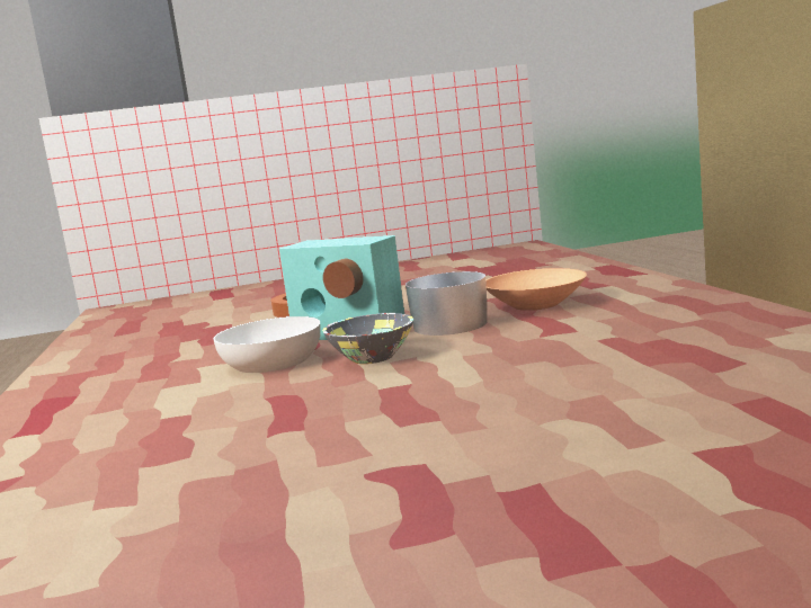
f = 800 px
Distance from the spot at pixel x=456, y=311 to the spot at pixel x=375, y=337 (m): 0.16 m
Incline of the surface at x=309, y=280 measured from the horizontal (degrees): 90 deg
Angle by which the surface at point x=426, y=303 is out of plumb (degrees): 3 deg
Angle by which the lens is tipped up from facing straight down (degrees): 78 deg
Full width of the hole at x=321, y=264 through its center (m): 0.02 m
